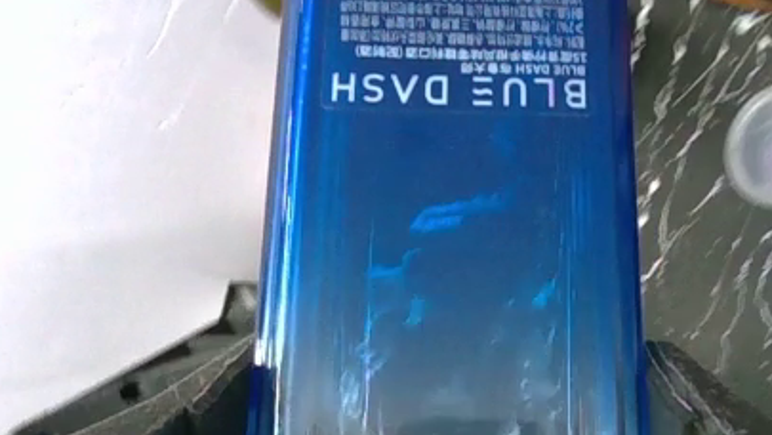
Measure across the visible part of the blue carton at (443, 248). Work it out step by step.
True span ≈ 5.7 cm
Endpoints: (265, 248), (635, 248)
Span in pixels = 635 − 265 = 370 px
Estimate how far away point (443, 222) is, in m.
0.13
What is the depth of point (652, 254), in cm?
51.2
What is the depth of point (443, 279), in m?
0.13
